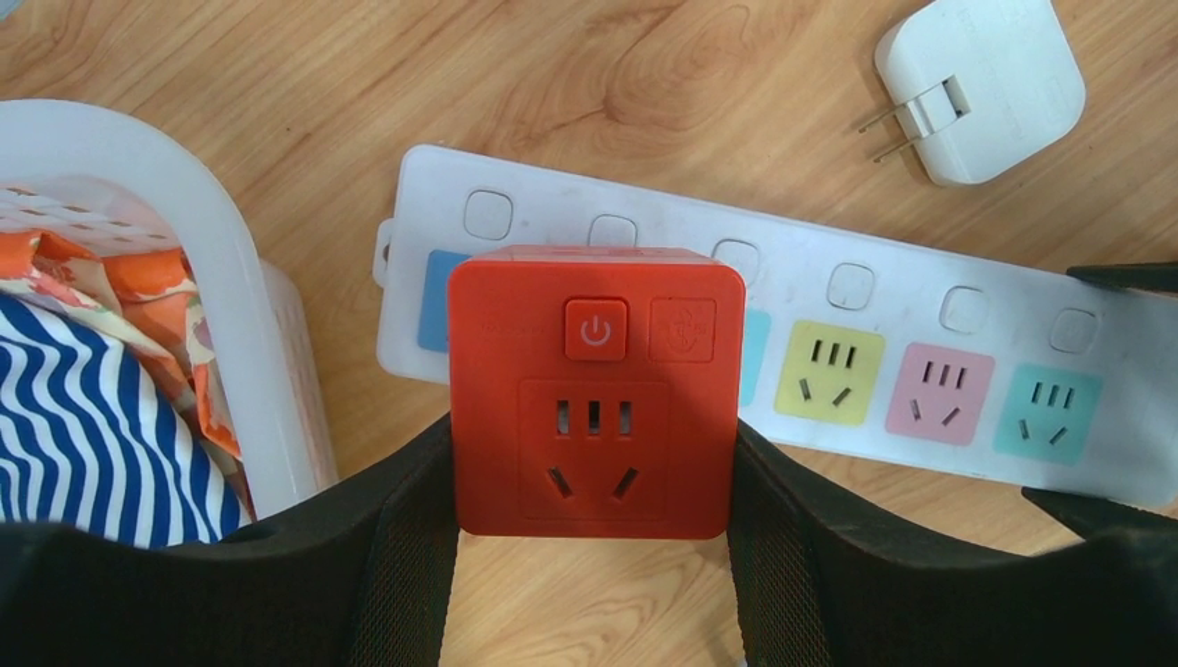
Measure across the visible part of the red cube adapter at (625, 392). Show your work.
Real size ≈ 5.6 cm
Endpoints: (451, 389), (736, 394)
Size in the image = √((736 - 451)² + (394 - 389)²) = 285 px
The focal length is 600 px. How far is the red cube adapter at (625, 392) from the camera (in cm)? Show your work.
Distance = focal length × real size / size in the image = 600 × 5.6 / 285 = 11.8 cm
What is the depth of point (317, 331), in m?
0.23
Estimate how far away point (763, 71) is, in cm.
22.0
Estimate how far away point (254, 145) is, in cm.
21.9
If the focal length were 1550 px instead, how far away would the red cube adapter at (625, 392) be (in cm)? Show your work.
Distance = focal length × real size / size in the image = 1550 × 5.6 / 285 = 30.5 cm
